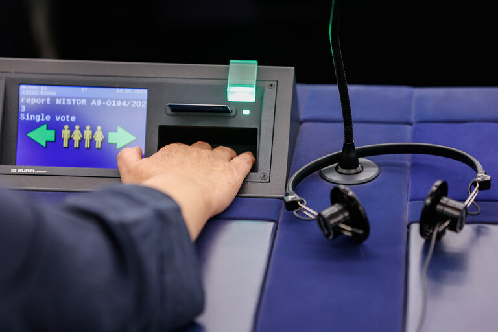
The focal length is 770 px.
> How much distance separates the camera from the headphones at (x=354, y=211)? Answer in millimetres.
The camera is 561 mm from the headphones at (x=354, y=211).
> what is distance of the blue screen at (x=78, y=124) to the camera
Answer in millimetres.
The depth is 697 mm.
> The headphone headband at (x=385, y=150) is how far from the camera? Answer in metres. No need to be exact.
Depth: 0.69 m.
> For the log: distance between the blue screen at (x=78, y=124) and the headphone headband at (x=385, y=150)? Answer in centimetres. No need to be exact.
My estimate is 28 cm.
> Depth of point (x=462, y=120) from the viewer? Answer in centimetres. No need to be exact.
Looks like 74 cm.
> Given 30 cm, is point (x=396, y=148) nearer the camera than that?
no
